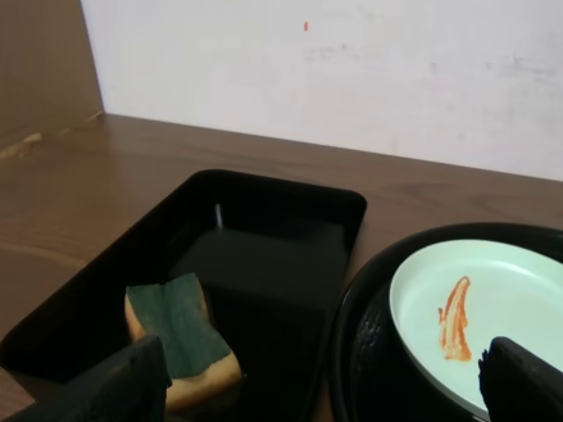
(1) Guess how far the surface at 531,45 is from the lens.
Solution: 19.0 inches
(2) I'd like to know the distance between the surface at 531,372 and the surface at 531,45.
Solution: 21.4 inches
(3) The surface at 234,391 closer than the surface at 159,3? (Y/N)
Solution: Y
(4) Tell me the distance from the viewpoint to the surface at 59,402.
Solution: 2.6 inches
(5) How much distance separates the camera from the surface at 27,281?
Solution: 15.1 inches
(6) depth check: the surface at 358,304 vs the surface at 531,372, which is farther
Solution: the surface at 358,304
